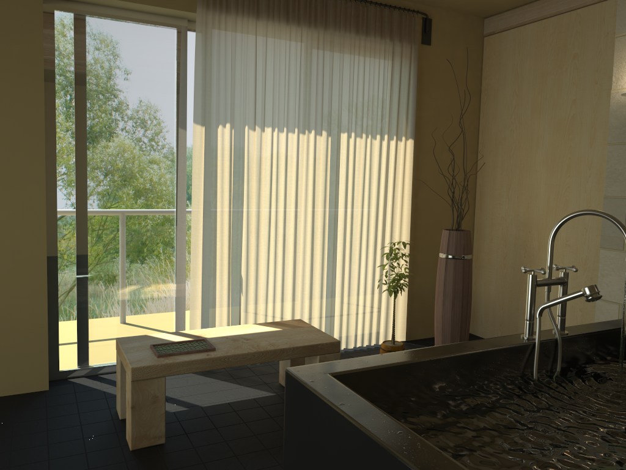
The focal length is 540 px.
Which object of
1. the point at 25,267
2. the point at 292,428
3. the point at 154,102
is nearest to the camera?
the point at 292,428

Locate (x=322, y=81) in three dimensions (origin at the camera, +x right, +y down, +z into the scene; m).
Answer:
(0.07, -1.02, 3.82)

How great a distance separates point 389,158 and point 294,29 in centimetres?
117

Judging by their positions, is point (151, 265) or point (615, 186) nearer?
point (615, 186)

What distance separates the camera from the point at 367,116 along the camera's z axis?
158 inches

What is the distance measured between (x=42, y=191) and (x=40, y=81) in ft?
2.02

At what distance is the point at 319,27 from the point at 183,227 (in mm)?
1672

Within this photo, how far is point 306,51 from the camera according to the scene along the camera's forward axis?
12.3 ft

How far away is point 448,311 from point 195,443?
1.83 metres

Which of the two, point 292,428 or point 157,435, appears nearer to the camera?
point 292,428

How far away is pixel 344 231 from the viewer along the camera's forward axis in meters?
4.02

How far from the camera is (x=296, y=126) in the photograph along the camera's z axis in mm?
3779

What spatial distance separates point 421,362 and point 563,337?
0.63m

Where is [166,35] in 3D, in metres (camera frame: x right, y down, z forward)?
(-0.95, -1.24, 3.52)

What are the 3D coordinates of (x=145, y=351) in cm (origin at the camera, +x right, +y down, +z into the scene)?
(-85, 63, 274)

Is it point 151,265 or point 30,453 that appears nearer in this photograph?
point 30,453

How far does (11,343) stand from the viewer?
10.2 ft

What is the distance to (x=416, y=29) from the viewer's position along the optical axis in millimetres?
4156

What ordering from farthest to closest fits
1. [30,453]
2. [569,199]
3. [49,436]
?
1. [569,199]
2. [49,436]
3. [30,453]

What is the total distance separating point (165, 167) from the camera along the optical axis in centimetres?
359

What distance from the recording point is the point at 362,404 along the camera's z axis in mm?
1298

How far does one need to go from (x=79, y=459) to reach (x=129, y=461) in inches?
8.9

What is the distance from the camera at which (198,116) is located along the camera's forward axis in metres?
3.45
